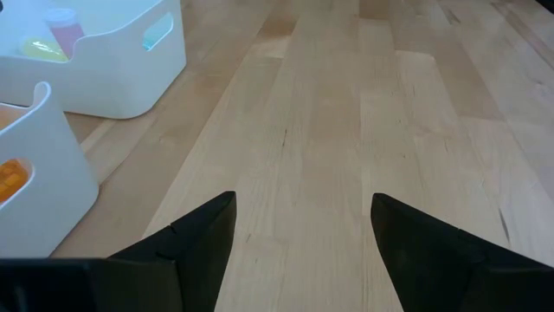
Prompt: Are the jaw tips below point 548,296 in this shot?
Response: Nope.

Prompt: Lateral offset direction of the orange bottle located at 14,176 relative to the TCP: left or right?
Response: left

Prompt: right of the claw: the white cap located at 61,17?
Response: Nope.

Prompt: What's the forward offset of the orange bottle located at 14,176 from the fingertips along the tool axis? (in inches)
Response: 2.2

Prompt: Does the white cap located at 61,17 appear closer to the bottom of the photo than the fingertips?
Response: Nope.

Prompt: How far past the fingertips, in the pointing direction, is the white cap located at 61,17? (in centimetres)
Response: 17.8

